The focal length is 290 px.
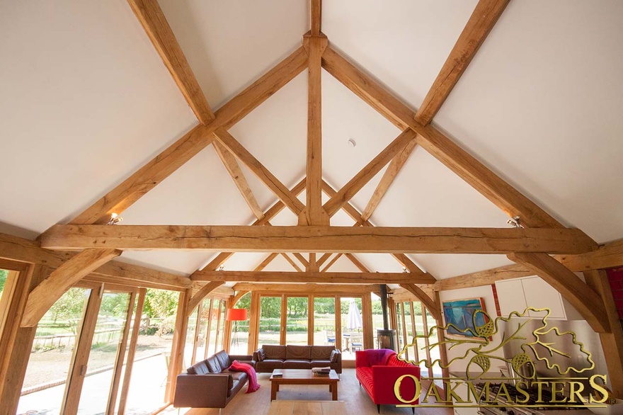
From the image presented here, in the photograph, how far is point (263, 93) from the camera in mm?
3670

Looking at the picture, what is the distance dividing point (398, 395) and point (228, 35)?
3.39 metres

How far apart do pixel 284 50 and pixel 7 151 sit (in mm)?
2893

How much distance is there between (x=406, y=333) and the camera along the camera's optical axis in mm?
8688

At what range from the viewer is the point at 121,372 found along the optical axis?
452cm

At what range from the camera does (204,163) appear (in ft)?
13.3

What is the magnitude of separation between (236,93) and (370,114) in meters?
1.87

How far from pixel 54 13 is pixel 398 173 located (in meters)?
4.20

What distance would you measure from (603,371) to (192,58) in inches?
209

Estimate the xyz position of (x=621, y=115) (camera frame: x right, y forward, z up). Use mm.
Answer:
(2293, 2139, 679)

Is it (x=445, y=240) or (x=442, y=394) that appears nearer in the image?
(x=445, y=240)

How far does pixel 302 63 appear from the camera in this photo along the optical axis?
3.77 metres

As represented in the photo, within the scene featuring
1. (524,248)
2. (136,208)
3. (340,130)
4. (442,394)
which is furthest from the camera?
(442,394)

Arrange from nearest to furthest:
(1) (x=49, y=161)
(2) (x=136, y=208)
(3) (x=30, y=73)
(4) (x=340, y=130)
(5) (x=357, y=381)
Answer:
1. (3) (x=30, y=73)
2. (1) (x=49, y=161)
3. (2) (x=136, y=208)
4. (4) (x=340, y=130)
5. (5) (x=357, y=381)

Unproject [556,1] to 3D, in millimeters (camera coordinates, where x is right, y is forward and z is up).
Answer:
(1693, 2000, 1424)

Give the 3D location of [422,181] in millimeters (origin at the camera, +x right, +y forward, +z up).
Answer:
(1667, 4348, 389)

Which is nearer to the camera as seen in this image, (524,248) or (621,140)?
(621,140)

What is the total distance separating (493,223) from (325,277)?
415 centimetres

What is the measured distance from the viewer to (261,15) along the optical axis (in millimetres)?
3021

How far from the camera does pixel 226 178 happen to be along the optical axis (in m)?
4.67

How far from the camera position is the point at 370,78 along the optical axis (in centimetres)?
374

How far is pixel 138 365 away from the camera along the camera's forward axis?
496 cm

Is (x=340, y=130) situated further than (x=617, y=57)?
Yes
